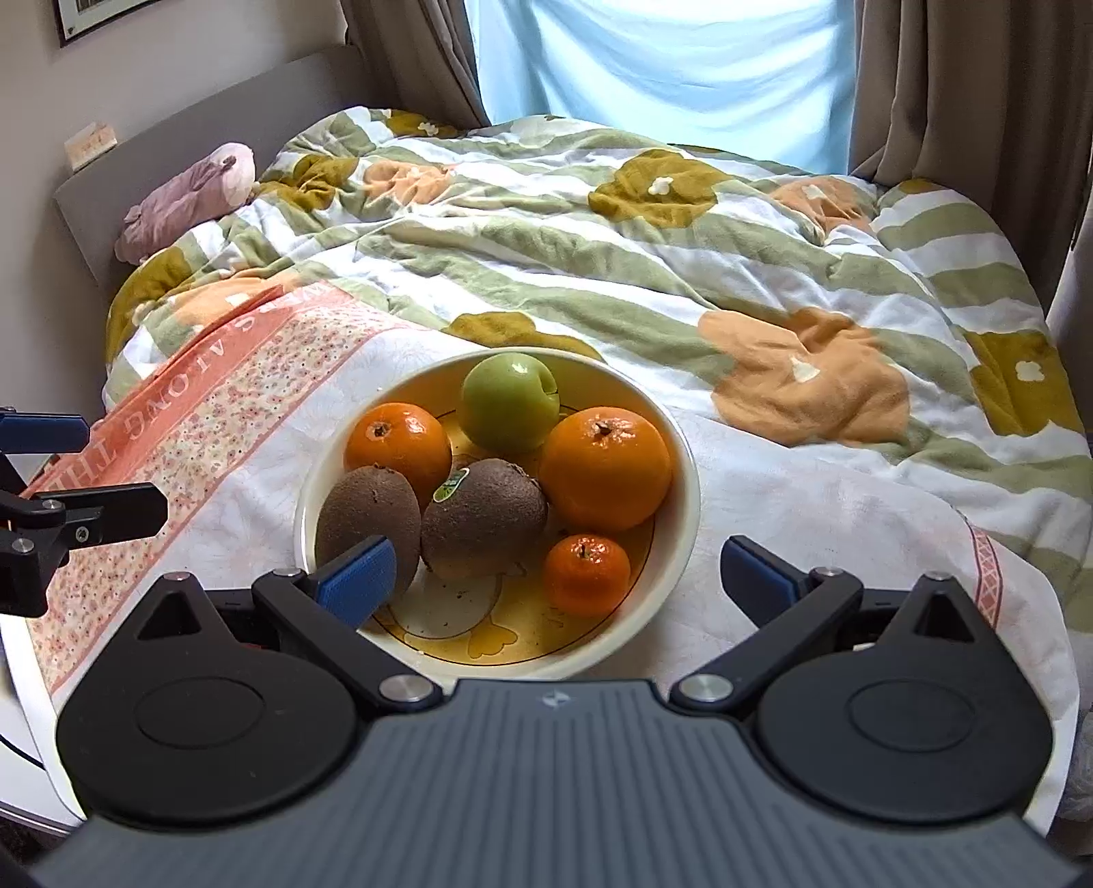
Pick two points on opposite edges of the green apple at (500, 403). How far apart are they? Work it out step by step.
True size ≈ 5.4 cm
Opposite edges: (459, 403), (559, 403)
Apparent size = 559 − 459 = 100 px
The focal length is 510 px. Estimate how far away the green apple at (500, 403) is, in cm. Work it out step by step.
Distance from the camera = focal length × true size / apparent size = 510 × 5.4 / 100 = 27.5 cm
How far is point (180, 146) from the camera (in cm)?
94.1
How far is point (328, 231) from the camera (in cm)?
98.4
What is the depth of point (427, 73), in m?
1.318
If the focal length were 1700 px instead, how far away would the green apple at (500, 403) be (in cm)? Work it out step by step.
Distance from the camera = focal length × true size / apparent size = 1700 × 5.4 / 100 = 91.8 cm
